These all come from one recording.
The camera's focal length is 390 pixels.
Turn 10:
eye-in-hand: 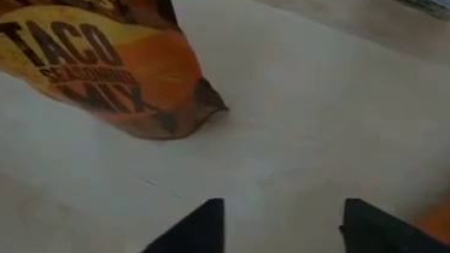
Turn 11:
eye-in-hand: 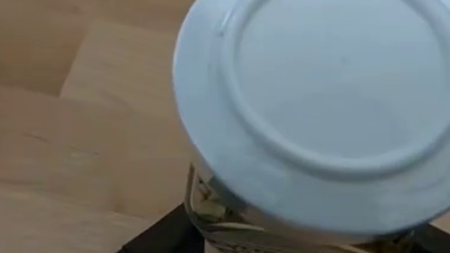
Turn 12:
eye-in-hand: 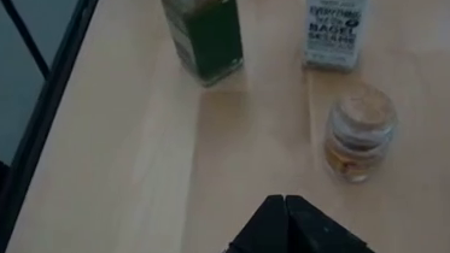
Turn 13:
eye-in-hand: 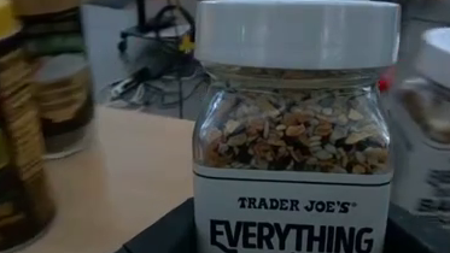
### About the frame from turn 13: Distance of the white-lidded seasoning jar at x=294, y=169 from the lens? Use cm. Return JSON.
{"value_cm": 7.5}

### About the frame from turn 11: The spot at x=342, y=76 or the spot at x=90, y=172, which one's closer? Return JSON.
{"value": "spot at x=342, y=76"}

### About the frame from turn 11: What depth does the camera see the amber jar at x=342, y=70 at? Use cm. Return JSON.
{"value_cm": 5.1}

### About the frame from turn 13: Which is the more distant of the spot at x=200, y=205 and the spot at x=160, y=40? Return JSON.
{"value": "spot at x=160, y=40"}

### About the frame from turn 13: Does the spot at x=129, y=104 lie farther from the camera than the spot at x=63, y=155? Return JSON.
{"value": true}

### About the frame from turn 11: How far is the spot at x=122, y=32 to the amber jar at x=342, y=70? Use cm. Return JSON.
{"value_cm": 15.9}

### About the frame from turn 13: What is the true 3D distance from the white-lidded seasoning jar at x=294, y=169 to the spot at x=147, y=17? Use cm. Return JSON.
{"value_cm": 348.6}

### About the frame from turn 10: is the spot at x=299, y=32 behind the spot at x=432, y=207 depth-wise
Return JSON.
{"value": true}

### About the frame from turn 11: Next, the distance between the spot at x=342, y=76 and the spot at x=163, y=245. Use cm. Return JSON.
{"value_cm": 4.6}

